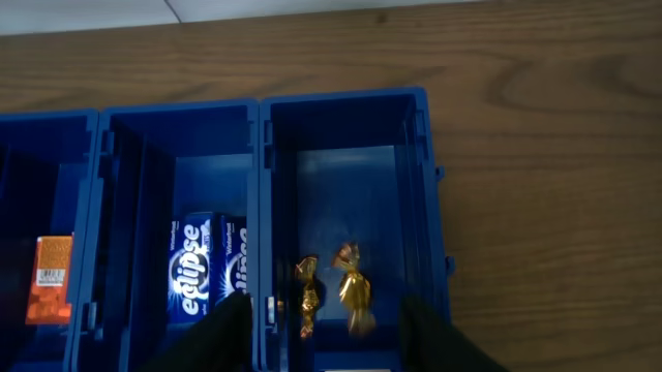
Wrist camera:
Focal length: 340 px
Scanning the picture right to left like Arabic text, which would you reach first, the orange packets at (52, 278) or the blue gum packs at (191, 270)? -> The blue gum packs
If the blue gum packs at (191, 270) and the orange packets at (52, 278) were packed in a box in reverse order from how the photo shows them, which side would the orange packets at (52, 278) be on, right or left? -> Right
